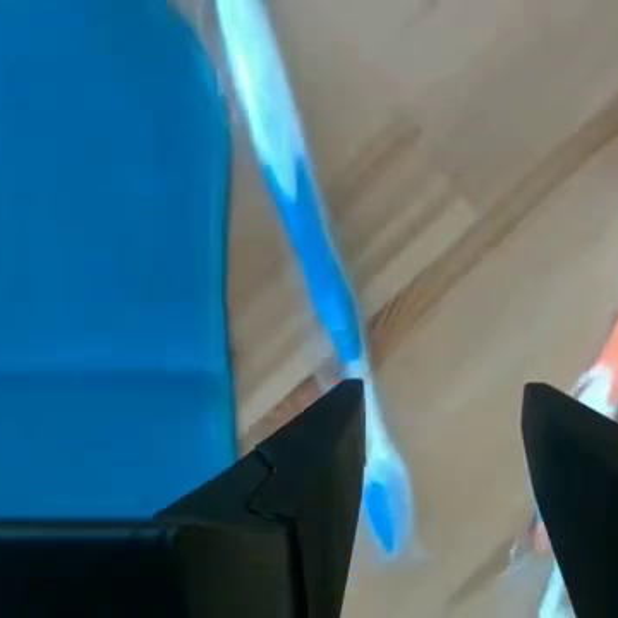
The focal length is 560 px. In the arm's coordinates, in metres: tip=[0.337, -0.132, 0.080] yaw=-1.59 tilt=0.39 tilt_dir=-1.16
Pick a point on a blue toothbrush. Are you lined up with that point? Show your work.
Blue toothbrush: pixel (325, 290)
Where the gripper would land: (346, 337)
Offset right in the picture: about -0.006 m
Offset up in the picture: about 0.016 m
Picture right, in the arm's axes = (cos(yaw), sin(yaw)) = (cos(-1.59), sin(-1.59)) = (-0.019, -1.000)
Picture up, in the arm's axes = (-sin(yaw), cos(yaw)) = (1.000, -0.019)
Move = offset right * picture right + offset up * picture up = -0.006 * (-0.019, -1.000) + 0.016 * (1.000, -0.019) = (0.016, 0.006) m
Target = tip + move = (0.337, -0.132) + (0.016, 0.006) = (0.353, -0.126) m
Distance to move = sqrt(0.016^2 + 0.006^2) = 0.017 m
Lined up (within 0.02 m)? 0.017 < 0.02, so yes
